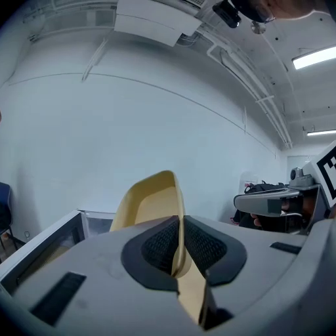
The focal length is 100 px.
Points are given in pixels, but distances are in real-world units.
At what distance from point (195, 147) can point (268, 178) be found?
9.625ft

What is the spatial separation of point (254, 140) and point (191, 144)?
6.022 feet

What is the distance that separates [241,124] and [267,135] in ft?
5.713

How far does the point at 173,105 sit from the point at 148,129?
1.386 feet

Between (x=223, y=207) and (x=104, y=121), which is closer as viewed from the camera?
(x=104, y=121)

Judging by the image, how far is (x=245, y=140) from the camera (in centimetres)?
155.7

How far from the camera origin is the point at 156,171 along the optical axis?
0.951m

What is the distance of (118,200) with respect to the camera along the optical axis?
0.823 m

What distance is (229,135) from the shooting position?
4.491 ft

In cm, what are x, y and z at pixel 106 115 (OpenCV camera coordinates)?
(-56.6, -47.1, 76.6)

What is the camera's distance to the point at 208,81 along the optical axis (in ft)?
3.966

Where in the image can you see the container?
[150, 203]

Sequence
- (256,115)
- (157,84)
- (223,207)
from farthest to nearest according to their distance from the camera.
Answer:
(256,115) > (223,207) > (157,84)

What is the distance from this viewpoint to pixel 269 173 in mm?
2149

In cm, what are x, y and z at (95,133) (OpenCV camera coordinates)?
(-63.1, -29.4, 74.2)

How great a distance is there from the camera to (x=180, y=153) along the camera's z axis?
41.28 inches

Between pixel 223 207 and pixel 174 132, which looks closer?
pixel 174 132
